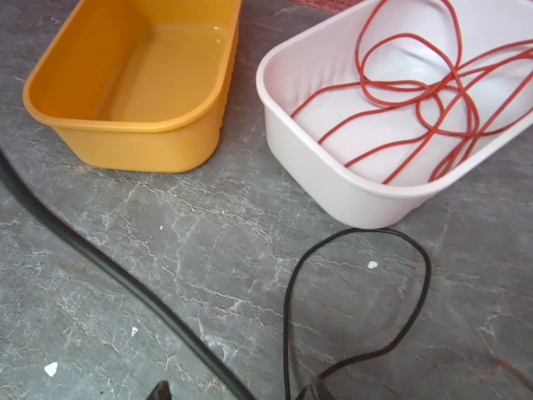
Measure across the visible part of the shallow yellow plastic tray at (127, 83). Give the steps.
True size ~ 16.7 cm
Edges: (34, 68), (228, 86)
Apparent size = sqrt((228 - 34)**2 + (86 - 68)**2) = 195 px
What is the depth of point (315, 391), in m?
0.086
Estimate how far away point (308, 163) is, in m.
0.199
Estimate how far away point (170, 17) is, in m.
0.353
